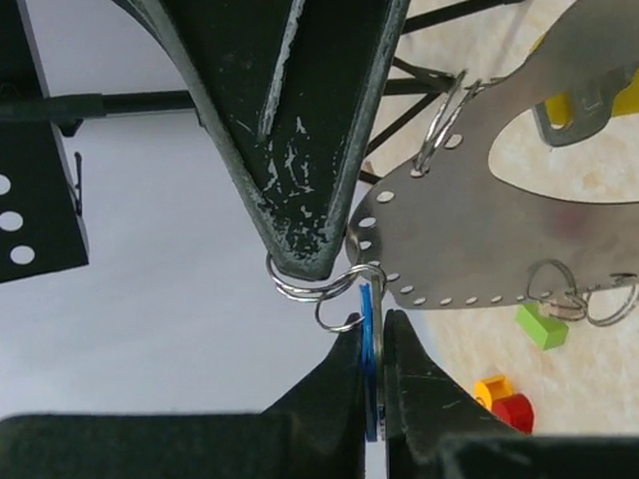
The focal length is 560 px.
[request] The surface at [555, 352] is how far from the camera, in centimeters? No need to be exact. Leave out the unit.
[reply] 54
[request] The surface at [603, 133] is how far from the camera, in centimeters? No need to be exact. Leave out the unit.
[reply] 43
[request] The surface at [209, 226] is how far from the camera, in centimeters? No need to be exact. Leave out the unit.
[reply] 89
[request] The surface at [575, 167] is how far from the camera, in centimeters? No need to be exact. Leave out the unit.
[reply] 47
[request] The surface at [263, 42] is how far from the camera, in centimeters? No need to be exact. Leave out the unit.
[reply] 13
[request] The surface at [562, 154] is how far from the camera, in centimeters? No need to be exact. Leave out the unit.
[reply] 49
